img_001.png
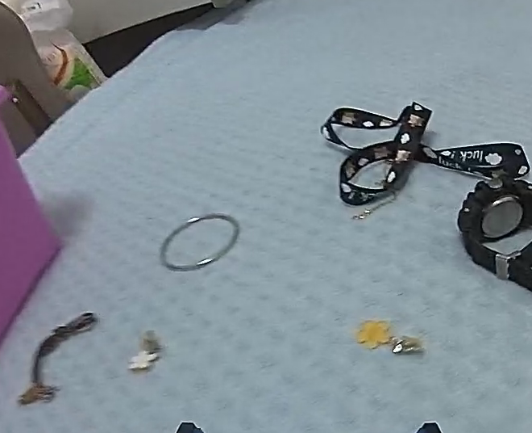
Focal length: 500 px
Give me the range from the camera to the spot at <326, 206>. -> approx. 41.4 cm
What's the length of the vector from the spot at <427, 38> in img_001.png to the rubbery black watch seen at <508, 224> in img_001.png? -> approx. 47.0 cm
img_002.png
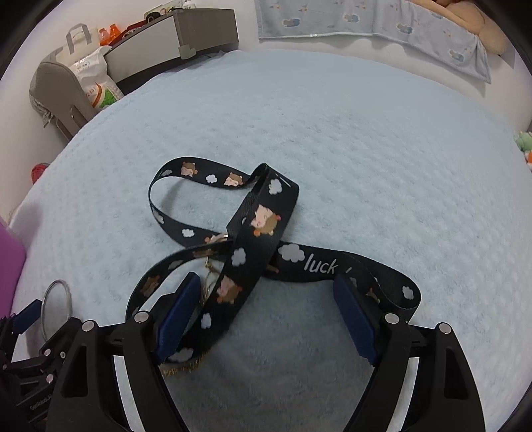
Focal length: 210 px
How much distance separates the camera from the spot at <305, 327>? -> approx. 9.0 cm
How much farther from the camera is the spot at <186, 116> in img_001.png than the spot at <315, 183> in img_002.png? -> 53.0 cm
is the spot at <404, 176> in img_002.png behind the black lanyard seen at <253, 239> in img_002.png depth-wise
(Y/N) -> Y
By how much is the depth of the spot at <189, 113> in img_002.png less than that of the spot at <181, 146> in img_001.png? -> 34.9 cm
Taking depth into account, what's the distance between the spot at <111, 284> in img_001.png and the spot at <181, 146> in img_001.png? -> approx. 23.4 cm
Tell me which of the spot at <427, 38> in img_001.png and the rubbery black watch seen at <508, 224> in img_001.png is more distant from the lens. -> the spot at <427, 38> in img_001.png
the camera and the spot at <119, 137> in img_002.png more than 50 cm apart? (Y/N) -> N
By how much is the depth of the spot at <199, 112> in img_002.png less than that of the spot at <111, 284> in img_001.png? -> 17.1 cm
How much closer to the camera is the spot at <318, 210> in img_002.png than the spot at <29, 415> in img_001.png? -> 18.9 cm
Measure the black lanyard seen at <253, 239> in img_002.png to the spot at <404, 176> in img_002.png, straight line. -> approx. 14.9 cm
